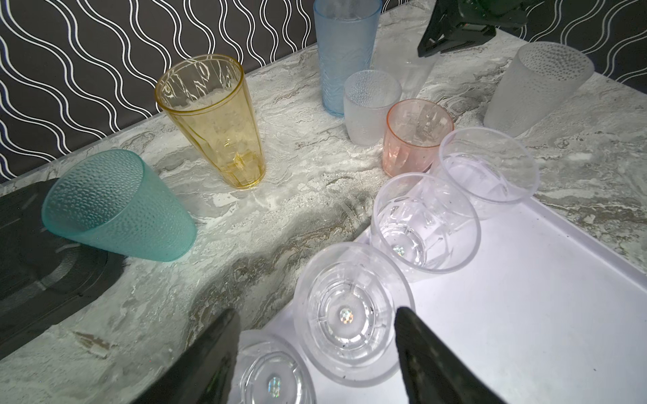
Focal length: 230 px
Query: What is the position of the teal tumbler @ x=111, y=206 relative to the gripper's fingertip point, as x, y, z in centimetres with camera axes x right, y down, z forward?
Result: -20.8, -3.5, 13.1
